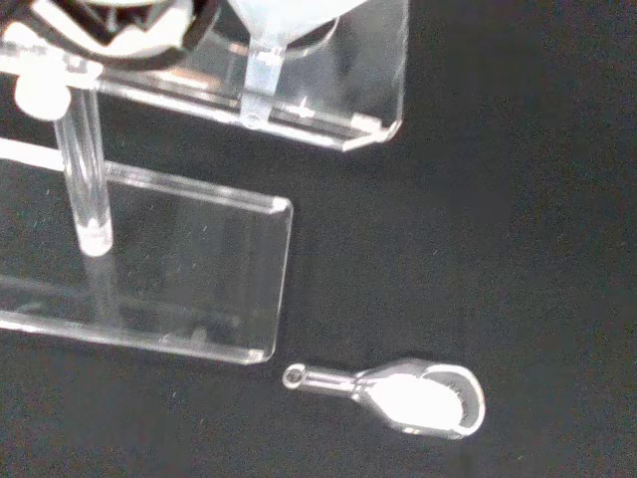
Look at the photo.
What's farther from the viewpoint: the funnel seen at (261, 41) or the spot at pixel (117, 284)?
The farther one is the spot at pixel (117, 284).
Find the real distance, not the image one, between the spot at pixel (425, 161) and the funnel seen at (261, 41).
The distance is about 26.3 centimeters.
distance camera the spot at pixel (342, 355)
It's about 33.0 centimeters away.
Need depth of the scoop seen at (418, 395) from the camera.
It's about 32.5 centimeters away.
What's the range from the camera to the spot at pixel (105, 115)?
I'd say 35.8 centimeters.
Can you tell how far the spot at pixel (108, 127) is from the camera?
It's 35.5 centimeters away.
